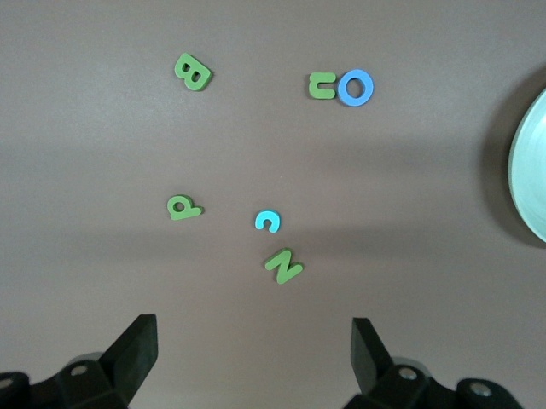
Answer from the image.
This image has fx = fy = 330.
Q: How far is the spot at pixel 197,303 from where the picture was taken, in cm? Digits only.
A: 37.6
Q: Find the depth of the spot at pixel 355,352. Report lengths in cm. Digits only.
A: 14.3
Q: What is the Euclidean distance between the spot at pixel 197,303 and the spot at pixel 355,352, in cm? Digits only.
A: 26.8
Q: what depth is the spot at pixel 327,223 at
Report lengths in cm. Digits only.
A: 35.5
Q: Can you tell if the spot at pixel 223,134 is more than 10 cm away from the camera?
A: Yes
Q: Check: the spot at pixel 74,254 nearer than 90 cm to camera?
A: Yes
